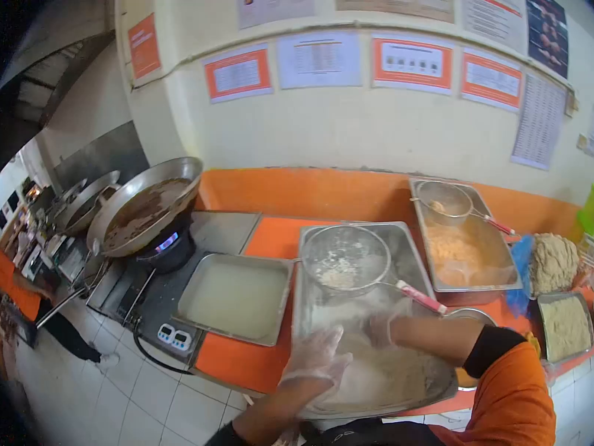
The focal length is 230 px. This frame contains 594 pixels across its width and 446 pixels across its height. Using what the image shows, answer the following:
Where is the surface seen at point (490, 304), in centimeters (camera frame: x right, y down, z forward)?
(59.7, 25.6, 48.4)

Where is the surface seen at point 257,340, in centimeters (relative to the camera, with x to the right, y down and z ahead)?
(-9.6, 27.1, 47.1)

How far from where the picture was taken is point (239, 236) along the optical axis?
3.261 feet

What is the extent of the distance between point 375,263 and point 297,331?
15.20 inches

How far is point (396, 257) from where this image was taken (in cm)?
68.5

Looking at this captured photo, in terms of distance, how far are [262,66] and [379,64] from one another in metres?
0.43

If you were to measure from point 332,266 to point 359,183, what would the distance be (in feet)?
1.55

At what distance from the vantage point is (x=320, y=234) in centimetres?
67.4

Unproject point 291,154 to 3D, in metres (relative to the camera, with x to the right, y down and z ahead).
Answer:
(-0.027, -0.304, 0.980)

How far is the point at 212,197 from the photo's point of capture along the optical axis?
1199mm

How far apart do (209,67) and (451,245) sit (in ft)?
4.01

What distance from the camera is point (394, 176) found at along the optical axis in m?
0.88

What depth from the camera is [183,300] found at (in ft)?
1.91

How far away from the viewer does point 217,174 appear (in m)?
1.10

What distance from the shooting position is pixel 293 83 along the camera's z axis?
74.5 cm

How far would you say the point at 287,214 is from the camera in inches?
49.75

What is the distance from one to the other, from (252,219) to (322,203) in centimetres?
35.3

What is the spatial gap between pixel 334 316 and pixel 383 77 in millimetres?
792
